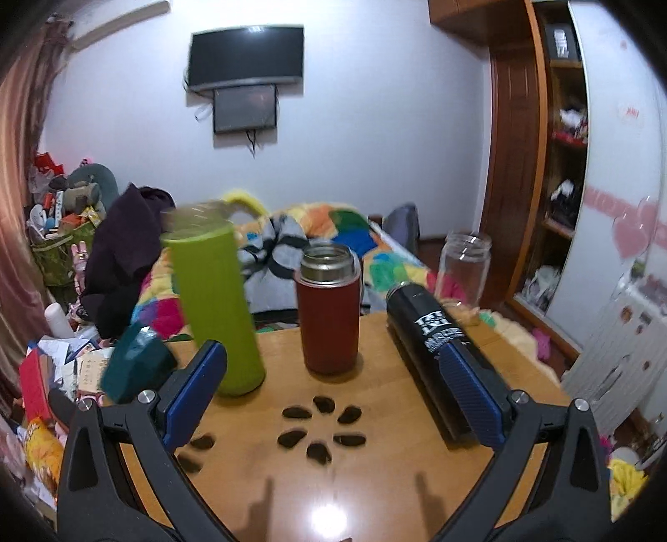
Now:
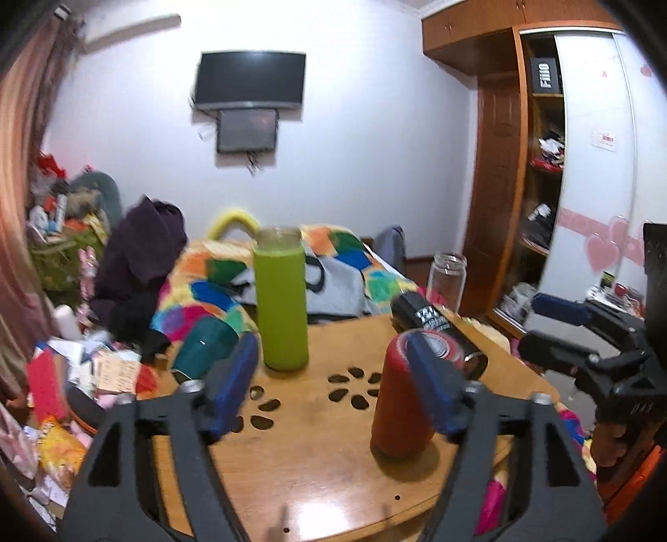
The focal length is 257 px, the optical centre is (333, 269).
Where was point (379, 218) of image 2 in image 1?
[390, 196]
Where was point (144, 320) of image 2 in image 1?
[126, 315]
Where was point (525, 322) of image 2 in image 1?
[547, 308]
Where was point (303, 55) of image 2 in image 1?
[301, 28]
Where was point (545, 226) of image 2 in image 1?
[569, 205]
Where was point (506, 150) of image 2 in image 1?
[523, 124]
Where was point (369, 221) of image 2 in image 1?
[380, 198]
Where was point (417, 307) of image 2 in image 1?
[421, 310]
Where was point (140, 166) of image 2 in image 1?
[136, 153]
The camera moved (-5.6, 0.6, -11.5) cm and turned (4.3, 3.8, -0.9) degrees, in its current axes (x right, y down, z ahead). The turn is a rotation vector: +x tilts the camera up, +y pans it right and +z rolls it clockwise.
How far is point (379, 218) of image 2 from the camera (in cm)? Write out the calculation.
In image 1: (390, 196)
Lens distortion: small
Corrected for the turn = (390, 196) rotated by (-4.3, -3.8, 0.9) degrees = (372, 218)
Disparity in x = 372 - 379 = -7 px, too small to triangulate
Depth by eye: about 212.5 cm
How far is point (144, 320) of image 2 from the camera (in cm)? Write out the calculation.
In image 1: (126, 315)
Lens distortion: too large to triangulate
Depth by eye: about 58.2 cm
